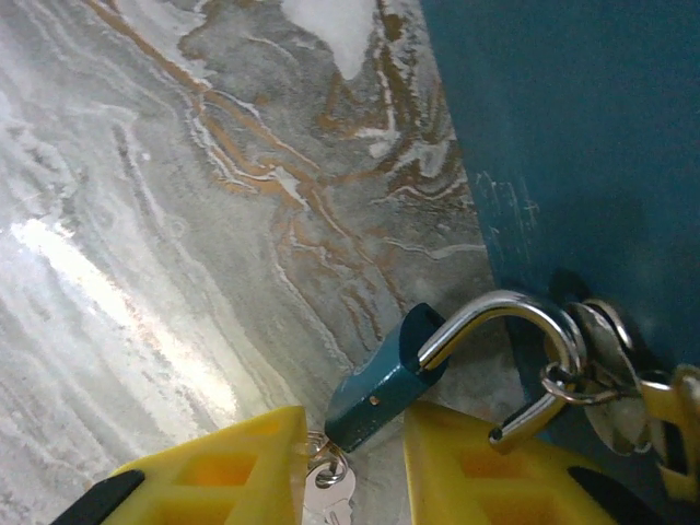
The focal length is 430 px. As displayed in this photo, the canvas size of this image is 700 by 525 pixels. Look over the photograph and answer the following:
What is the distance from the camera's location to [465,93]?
8.8 cm

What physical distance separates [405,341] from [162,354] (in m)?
0.060

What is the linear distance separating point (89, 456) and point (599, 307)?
0.117m

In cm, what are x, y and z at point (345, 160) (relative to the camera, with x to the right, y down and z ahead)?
(-0.1, -2.3, 9.6)

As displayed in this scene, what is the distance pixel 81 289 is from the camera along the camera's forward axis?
0.098 meters

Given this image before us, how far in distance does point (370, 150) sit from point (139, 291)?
6.2 centimetres

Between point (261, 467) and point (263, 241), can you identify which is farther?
point (263, 241)

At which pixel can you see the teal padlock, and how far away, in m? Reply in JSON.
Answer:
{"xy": [377, 387], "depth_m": 0.080}

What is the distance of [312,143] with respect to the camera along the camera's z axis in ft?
0.313

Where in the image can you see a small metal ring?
[560,383]

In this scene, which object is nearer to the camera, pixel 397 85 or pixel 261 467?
pixel 261 467

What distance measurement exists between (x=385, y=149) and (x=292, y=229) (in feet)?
0.091

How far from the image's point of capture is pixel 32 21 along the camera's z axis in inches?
3.53

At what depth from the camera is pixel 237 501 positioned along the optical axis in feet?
0.190

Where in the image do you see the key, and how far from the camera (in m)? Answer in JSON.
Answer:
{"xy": [329, 498], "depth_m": 0.108}

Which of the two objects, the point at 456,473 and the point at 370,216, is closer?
the point at 456,473

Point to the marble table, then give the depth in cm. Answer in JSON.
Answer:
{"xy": [165, 219], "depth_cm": 9.7}

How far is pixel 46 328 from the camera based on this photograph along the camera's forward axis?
99mm

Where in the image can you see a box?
[569,131]

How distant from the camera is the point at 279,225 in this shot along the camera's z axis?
9.8 centimetres

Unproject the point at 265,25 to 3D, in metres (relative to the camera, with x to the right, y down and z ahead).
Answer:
(-0.019, -0.051, 0.091)

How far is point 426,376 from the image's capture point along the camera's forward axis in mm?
77
